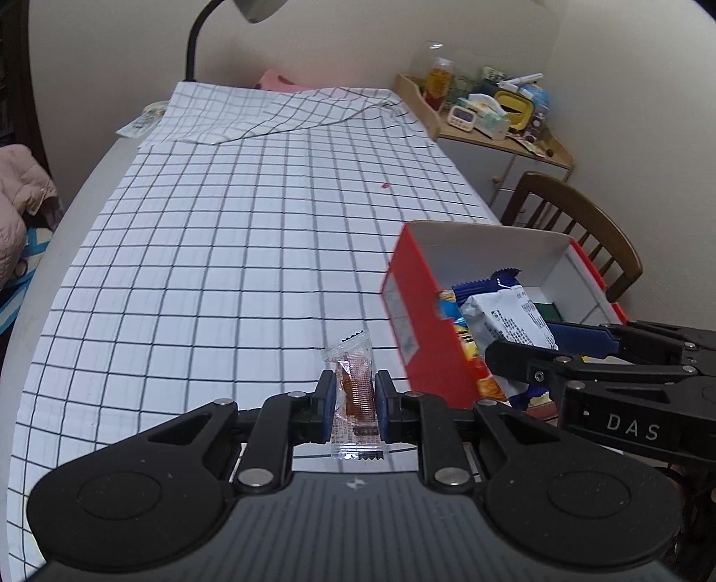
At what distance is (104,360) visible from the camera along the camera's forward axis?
27.9 centimetres

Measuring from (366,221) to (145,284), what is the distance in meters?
0.33

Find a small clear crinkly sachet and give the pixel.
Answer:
(354, 394)

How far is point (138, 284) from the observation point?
1.144 ft

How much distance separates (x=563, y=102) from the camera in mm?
917

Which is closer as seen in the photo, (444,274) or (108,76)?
(444,274)

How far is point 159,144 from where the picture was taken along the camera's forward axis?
55.2cm

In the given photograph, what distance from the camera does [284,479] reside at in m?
0.06

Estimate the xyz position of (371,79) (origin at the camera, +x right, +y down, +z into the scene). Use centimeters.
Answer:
(5.1, -71.2, 92.0)

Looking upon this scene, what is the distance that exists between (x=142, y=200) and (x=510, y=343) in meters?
0.54

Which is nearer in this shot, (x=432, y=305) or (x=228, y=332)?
(x=432, y=305)

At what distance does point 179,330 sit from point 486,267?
38.5 centimetres

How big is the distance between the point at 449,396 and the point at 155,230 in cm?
43.1

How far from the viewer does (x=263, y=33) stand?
72.7cm

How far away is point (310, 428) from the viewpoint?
0.09 metres

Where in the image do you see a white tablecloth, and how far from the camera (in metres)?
[233, 251], 0.413 metres

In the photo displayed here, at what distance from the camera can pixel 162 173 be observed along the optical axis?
50.2 cm

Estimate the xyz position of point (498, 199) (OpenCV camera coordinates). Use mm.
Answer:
(471, -325, 1000)

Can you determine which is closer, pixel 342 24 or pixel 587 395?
pixel 587 395
